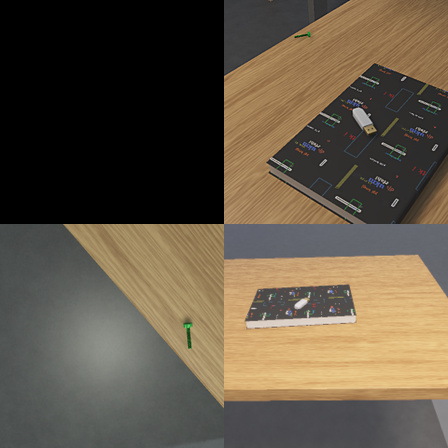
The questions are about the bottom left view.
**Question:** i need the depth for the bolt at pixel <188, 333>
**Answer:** approx. 0.412 metres

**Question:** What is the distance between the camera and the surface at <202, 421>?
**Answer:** approx. 1.219 metres

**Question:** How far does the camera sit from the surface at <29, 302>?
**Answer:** approx. 1.103 metres

